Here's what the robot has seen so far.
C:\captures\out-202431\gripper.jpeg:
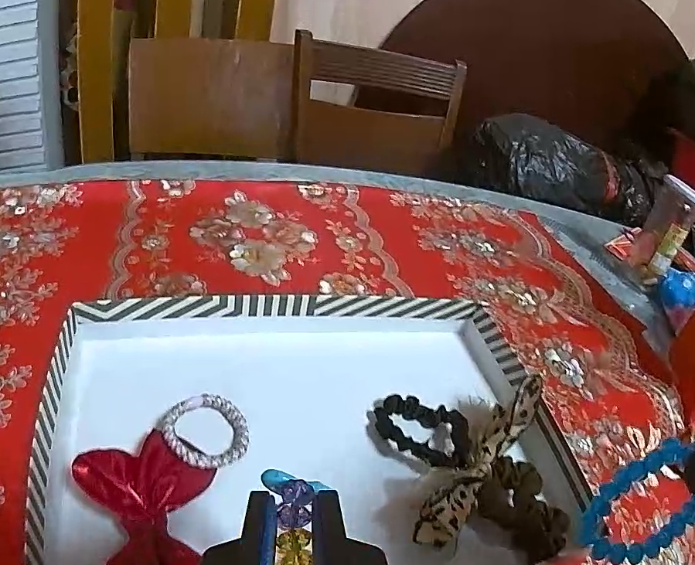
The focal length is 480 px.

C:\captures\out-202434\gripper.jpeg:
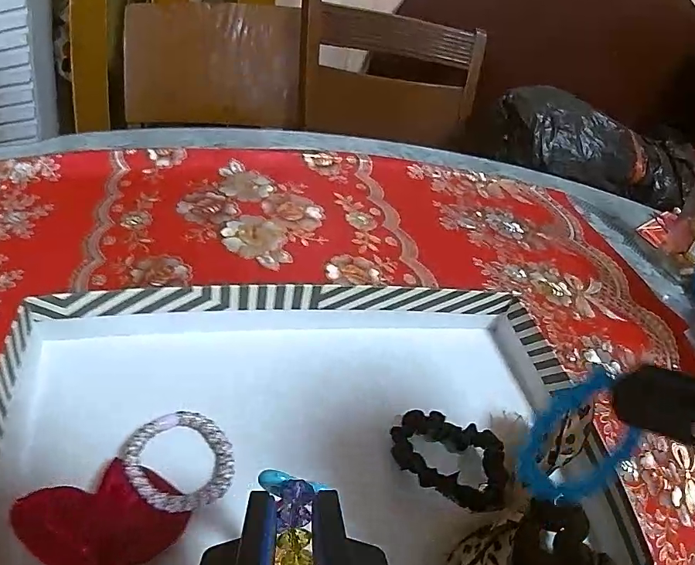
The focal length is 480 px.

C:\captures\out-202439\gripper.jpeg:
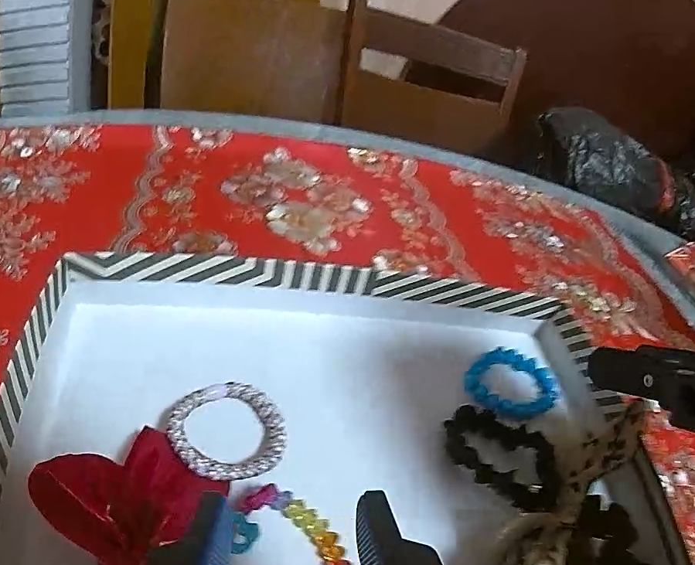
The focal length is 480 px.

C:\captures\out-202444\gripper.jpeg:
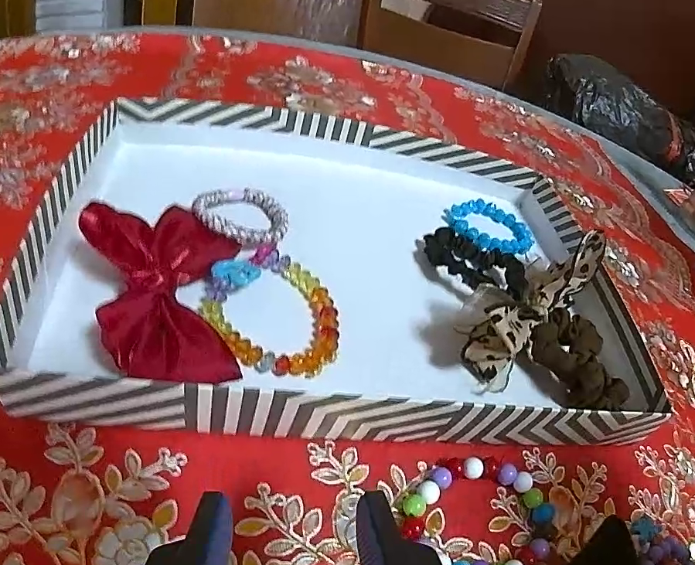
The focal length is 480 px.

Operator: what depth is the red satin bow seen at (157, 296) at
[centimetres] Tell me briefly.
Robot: Depth: 19.0 centimetres.
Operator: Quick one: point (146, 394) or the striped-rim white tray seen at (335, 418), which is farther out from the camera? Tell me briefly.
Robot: The striped-rim white tray seen at (335, 418), by depth.
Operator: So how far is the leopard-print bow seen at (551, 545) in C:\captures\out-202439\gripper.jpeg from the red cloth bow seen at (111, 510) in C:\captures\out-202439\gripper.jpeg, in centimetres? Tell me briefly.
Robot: 18.7 centimetres or so.
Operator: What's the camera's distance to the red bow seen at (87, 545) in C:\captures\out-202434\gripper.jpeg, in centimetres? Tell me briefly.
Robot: About 14.9 centimetres from the camera.
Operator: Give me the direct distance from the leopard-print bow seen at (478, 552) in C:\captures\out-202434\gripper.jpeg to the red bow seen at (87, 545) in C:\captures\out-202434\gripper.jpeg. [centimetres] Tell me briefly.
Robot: Straight line: 16.9 centimetres.
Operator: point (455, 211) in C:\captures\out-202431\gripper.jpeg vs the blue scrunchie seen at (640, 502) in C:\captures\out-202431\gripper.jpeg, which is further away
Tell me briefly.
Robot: That's point (455, 211) in C:\captures\out-202431\gripper.jpeg.
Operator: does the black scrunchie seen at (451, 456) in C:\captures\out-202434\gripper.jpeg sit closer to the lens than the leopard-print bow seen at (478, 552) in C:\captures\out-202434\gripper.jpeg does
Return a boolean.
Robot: False
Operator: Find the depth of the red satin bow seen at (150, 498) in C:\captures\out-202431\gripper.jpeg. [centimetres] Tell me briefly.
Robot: Roughly 21.3 centimetres.
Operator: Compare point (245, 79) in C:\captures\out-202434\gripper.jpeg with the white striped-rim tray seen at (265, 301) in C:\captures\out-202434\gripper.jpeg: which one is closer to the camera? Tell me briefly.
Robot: That would be the white striped-rim tray seen at (265, 301) in C:\captures\out-202434\gripper.jpeg.
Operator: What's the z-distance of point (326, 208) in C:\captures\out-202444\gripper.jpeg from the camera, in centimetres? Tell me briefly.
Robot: 30.0 centimetres from the camera.
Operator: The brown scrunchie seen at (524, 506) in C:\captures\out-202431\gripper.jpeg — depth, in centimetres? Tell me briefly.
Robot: Roughly 25.5 centimetres.
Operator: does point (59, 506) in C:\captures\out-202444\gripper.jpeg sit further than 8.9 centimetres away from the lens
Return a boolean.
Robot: True
